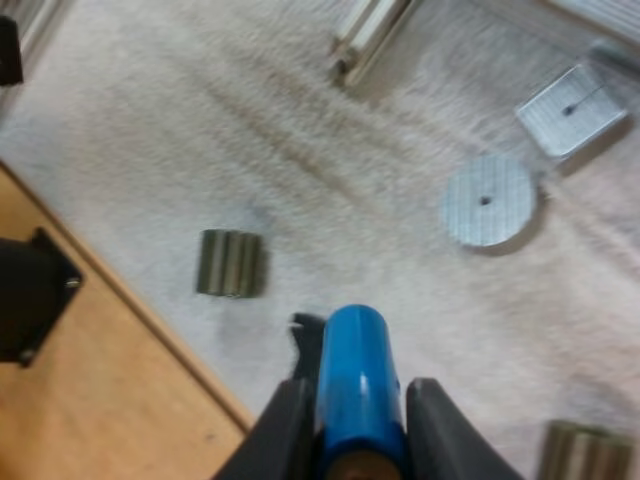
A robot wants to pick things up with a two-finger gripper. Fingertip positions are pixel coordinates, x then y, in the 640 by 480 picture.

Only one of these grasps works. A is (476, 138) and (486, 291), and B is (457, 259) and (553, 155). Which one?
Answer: A

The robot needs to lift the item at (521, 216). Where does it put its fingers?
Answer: [[483, 142], [509, 284]]

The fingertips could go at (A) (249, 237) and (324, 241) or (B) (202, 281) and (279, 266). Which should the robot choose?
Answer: B

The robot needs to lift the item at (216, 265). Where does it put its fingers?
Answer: [[232, 313], [242, 220]]

